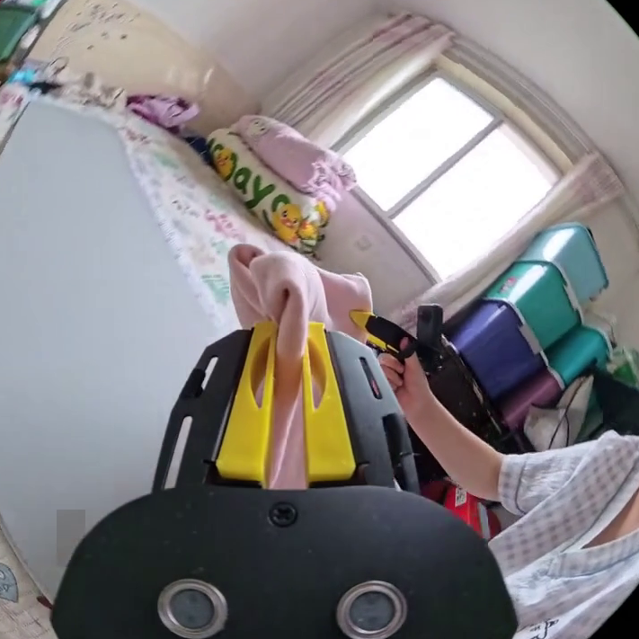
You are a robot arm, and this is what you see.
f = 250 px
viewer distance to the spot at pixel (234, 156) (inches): 41
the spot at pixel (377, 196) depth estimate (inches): 61
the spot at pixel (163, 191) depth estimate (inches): 22
